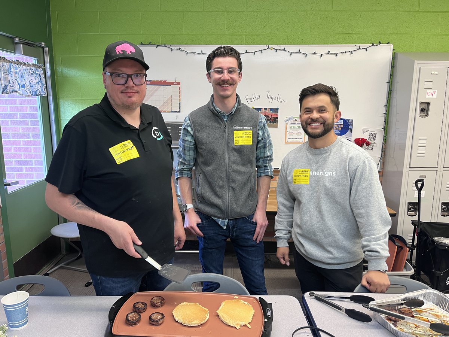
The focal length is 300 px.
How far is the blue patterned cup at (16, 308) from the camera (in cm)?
104.9
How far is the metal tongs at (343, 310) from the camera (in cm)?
110.8
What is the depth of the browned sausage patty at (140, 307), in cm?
107.0
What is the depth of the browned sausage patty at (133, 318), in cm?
101.0
